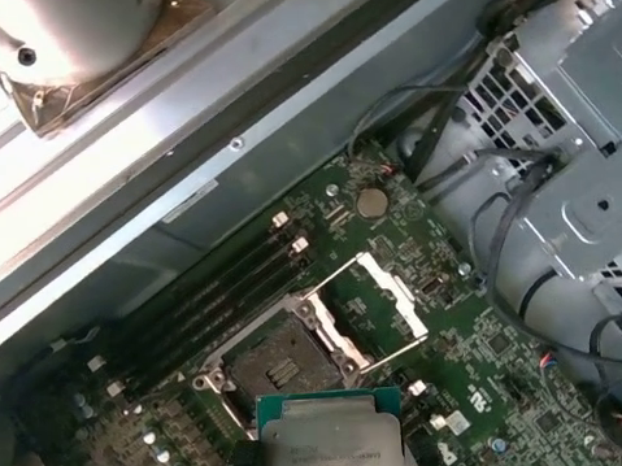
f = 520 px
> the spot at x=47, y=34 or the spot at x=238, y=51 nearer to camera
the spot at x=47, y=34
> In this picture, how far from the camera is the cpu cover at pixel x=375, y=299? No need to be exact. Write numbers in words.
thirteen inches
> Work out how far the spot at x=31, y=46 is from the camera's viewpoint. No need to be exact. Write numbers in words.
thirteen inches
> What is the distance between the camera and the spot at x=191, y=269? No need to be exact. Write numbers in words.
thirteen inches
